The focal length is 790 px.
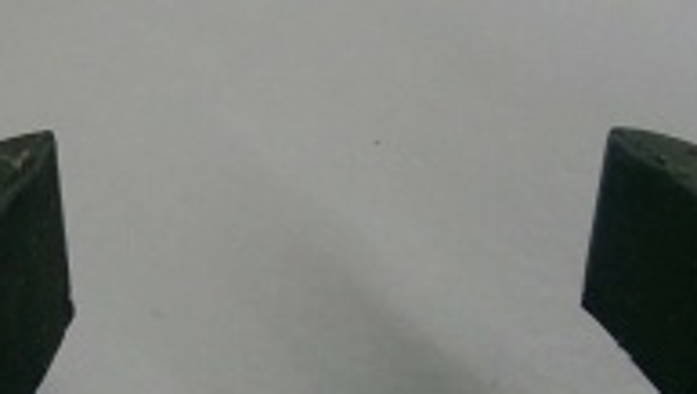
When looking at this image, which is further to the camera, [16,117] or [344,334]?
[16,117]

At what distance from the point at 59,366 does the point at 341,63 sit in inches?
3.69

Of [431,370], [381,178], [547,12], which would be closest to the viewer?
[431,370]

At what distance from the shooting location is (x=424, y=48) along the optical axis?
190 millimetres

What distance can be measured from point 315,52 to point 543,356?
89 millimetres

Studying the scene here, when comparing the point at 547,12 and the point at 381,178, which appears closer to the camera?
the point at 381,178

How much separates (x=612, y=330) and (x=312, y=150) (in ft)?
0.286

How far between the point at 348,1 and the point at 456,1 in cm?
2.7

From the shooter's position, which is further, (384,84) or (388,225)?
(384,84)

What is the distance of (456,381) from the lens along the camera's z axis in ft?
0.476

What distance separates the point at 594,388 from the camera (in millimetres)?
143

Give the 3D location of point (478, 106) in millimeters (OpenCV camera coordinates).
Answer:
(29, -20, 179)

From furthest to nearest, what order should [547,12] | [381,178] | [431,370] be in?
1. [547,12]
2. [381,178]
3. [431,370]

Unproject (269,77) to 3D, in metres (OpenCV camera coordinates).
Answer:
(-0.019, -0.029, 0.188)

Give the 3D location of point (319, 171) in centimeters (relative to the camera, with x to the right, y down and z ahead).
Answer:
(-0.7, -0.6, 17.2)

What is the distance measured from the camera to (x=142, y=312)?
0.156 meters

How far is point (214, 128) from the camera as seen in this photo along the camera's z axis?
18.1 centimetres

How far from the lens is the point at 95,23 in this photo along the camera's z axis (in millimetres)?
202

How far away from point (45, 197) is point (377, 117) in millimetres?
98

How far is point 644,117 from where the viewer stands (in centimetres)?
17.5

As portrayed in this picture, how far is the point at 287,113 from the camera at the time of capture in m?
0.181

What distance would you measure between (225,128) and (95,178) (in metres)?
0.032

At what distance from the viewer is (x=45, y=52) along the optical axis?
0.648 feet
